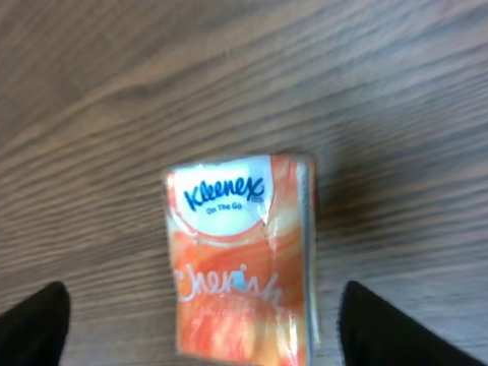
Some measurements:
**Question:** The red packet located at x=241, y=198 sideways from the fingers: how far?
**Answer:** Looks like 0.014 metres to the right.

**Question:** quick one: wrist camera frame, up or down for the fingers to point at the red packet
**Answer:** Head up to aim at the red packet.

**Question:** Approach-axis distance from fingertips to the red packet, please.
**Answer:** 0.024 metres from the fingertips.

